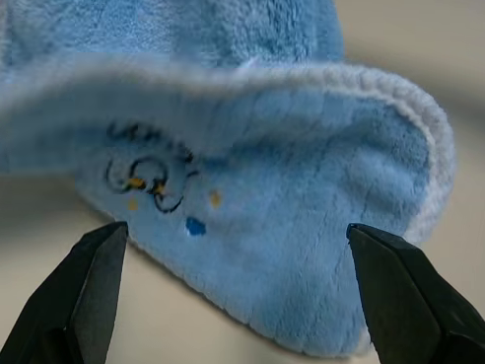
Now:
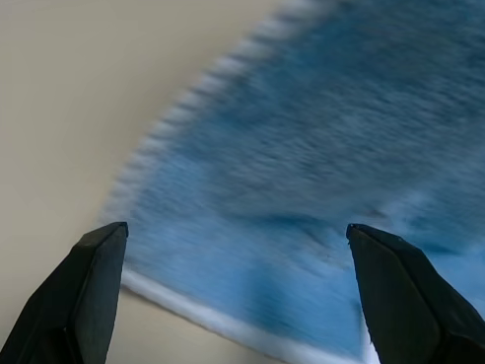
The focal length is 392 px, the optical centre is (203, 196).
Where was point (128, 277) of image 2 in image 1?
hidden
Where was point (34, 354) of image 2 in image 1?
on the gripper
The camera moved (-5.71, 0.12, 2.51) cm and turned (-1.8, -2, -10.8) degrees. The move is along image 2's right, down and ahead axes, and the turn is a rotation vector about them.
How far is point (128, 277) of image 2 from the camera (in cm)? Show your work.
Same point in image 1: hidden, so can't triangulate
Estimated depth: about 18.4 cm
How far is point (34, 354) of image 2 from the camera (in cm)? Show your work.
Same point in image 1: it moves with the camera, so can't triangulate
Estimated depth: about 7.0 cm
